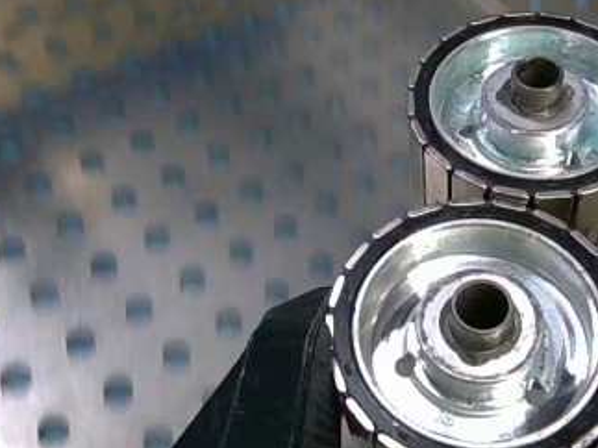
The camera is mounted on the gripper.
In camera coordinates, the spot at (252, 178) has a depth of 20.4 centimetres.
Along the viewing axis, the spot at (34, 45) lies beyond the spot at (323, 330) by 13.1 centimetres.
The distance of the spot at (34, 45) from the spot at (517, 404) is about 18.5 centimetres.
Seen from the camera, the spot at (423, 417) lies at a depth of 7.9 centimetres.
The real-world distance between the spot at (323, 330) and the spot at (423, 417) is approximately 1.6 centimetres.
